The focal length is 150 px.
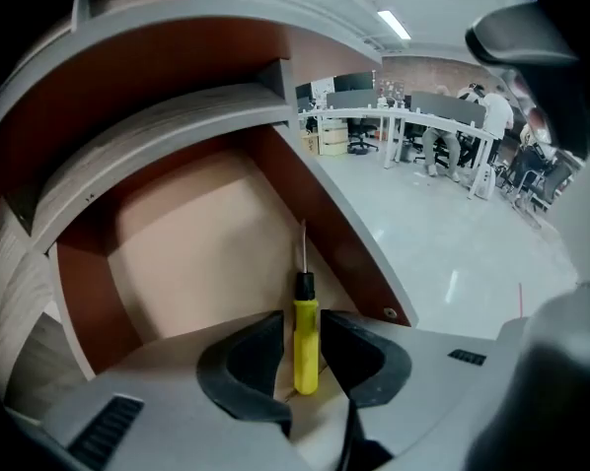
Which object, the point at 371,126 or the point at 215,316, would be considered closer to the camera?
the point at 215,316

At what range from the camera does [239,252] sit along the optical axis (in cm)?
12.5

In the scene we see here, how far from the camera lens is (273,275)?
0.128 meters

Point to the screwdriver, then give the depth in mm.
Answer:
(306, 356), 108 mm

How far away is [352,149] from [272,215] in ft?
9.518

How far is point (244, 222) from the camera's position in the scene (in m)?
0.132

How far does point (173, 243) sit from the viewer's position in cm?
10.9

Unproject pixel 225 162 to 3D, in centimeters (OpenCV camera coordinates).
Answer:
(-7.2, -7.6, 13.9)

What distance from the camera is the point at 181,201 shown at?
0.118 m

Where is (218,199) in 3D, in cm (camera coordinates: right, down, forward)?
(-7.1, -3.4, 12.9)

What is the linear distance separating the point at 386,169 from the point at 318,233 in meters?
2.170

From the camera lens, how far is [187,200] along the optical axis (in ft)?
0.395

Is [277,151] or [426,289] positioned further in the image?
[426,289]

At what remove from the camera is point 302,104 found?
206.5cm

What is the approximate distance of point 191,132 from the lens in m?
0.068

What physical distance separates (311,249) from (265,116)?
0.387 feet

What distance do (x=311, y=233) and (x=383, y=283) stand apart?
0.075 m

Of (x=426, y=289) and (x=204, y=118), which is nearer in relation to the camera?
(x=204, y=118)

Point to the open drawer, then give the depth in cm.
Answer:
[182, 246], 11.1 cm
